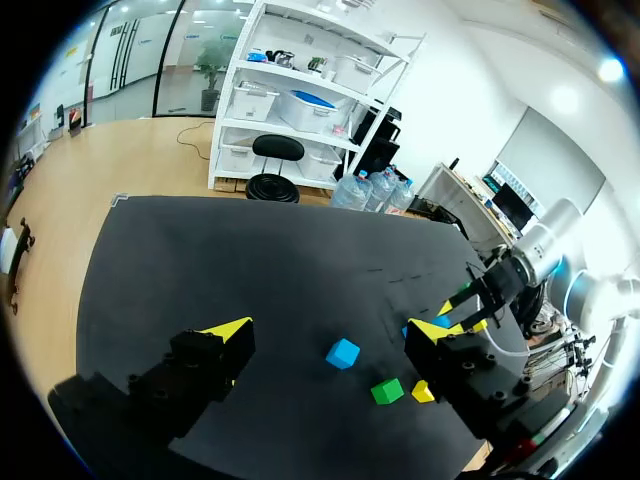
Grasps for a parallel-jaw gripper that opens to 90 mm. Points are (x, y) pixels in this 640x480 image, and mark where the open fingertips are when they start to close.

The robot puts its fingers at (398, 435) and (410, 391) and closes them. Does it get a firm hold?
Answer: No

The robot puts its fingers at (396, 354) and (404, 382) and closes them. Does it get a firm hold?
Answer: No

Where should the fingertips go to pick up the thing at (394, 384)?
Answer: [[378, 378], [388, 406]]

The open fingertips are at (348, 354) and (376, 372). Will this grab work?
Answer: No

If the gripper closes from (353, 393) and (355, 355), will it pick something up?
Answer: No

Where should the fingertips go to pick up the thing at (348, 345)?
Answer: [[323, 345], [354, 365]]

